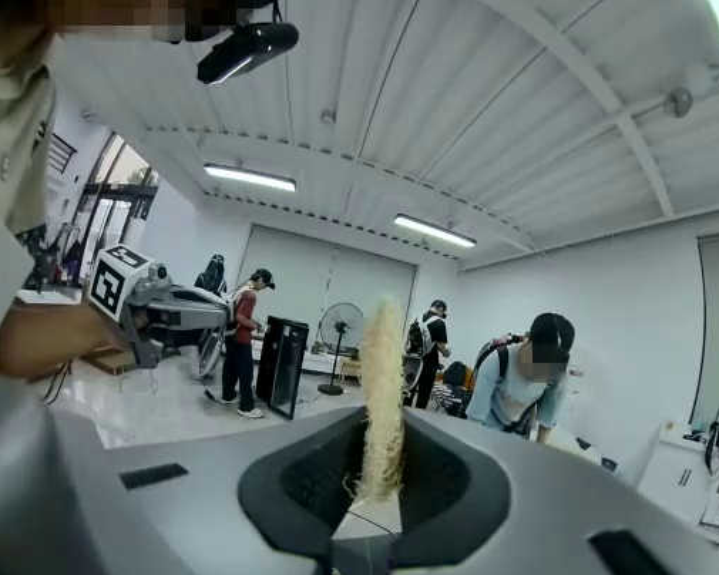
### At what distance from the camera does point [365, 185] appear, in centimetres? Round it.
235 cm

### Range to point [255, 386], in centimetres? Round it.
274 cm

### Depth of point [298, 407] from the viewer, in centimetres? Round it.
251 cm

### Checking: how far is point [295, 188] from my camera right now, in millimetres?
2424 mm

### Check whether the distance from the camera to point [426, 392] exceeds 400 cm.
no

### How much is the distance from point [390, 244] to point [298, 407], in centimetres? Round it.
341 cm

